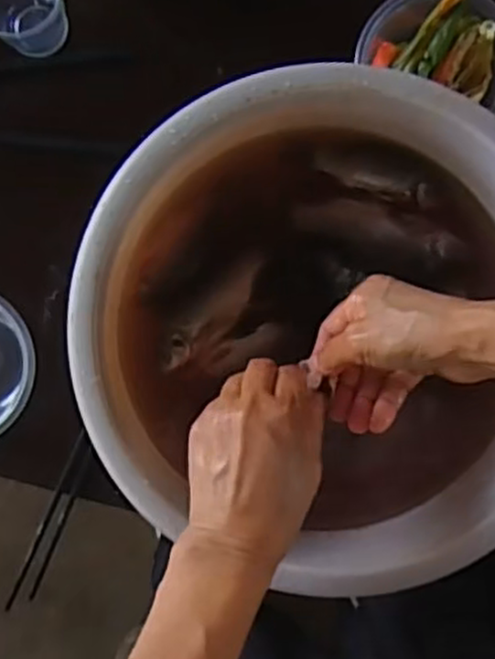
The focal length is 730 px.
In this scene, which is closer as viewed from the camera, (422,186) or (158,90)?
(422,186)

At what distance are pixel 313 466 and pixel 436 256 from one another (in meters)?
0.181

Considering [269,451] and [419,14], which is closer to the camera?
[269,451]

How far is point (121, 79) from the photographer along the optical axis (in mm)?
600

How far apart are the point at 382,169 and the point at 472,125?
77 millimetres

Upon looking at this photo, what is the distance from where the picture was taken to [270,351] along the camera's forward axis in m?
0.505

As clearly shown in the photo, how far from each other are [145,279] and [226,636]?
234mm

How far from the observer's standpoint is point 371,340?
0.402 metres

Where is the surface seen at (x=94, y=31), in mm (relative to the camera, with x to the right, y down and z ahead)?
(-123, -239, 577)

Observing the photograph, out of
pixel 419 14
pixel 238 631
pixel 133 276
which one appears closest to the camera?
pixel 238 631

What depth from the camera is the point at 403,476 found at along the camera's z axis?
540 mm

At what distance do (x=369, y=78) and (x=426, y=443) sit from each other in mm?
261

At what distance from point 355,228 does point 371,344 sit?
128 millimetres

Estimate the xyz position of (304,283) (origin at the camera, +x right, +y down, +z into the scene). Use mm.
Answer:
(39, -32, 504)

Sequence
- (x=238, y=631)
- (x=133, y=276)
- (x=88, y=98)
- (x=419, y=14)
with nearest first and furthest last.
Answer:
(x=238, y=631) < (x=133, y=276) < (x=419, y=14) < (x=88, y=98)

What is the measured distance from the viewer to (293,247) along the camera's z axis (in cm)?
50.1

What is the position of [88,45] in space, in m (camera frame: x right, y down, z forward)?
(-0.128, -0.229, 0.579)

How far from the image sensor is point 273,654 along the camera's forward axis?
19.42 inches

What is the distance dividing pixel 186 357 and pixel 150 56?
273 mm

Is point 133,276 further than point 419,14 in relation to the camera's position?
No

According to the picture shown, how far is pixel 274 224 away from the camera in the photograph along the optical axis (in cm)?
49.9

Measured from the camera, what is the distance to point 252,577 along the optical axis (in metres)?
0.365

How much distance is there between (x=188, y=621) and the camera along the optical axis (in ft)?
1.119
